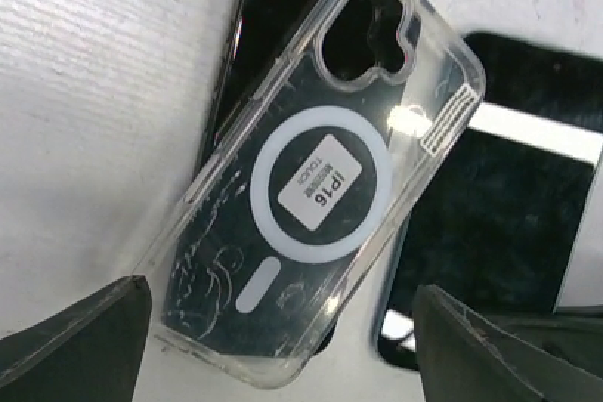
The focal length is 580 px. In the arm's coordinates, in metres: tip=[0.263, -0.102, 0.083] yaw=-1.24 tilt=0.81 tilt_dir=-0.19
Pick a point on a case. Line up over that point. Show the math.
Case: pixel (333, 151)
Where the gripper would land: (204, 244)
Gap right in the picture ≈ 0.045 m
Gap up in the picture ≈ 0.031 m
Picture right, in the arm's axes = (cos(yaw), sin(yaw)) = (cos(-1.24), sin(-1.24)) = (0.325, -0.946)
Picture up, in the arm's axes = (-sin(yaw), cos(yaw)) = (0.946, 0.325)
Move = gap right × picture right + gap up × picture up = 0.045 × (0.325, -0.946) + 0.031 × (0.946, 0.325) = (0.044, -0.032) m
Target = tip + move = (0.263, -0.102) + (0.044, -0.032) = (0.307, -0.134) m
Distance to move = √(0.044² + (-0.032)²) = 0.054 m
Lined up before the move (within 0.02 m)? 0.054 ≥ 0.02, so no
